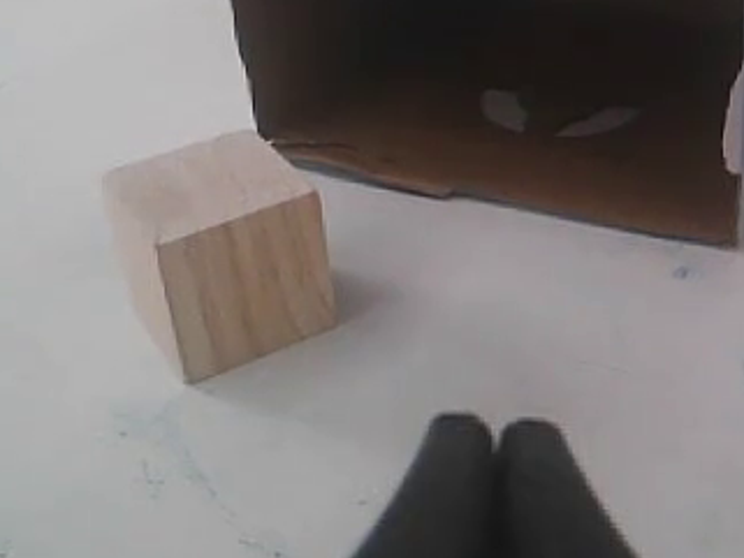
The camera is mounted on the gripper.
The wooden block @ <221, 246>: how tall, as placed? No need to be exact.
0.06 metres

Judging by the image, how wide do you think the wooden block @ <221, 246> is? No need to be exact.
0.07 metres

